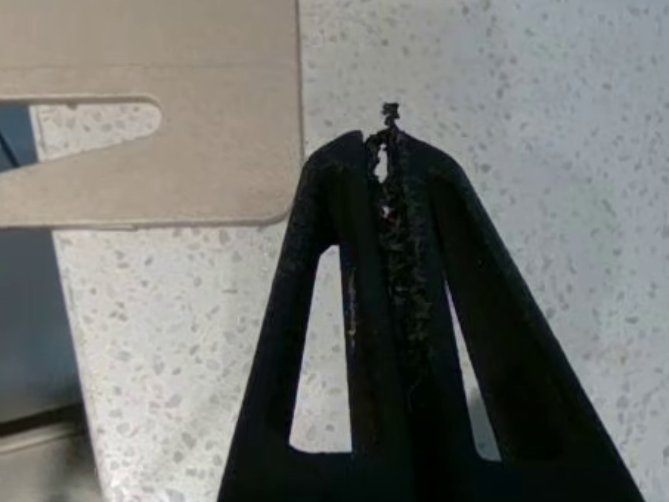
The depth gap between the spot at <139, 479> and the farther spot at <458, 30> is 0.087 meters.
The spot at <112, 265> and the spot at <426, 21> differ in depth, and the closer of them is the spot at <112, 265>.
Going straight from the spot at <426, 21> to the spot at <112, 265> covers 0.161 meters.
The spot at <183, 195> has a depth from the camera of 0.347 meters.
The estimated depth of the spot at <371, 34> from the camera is 0.379 meters.
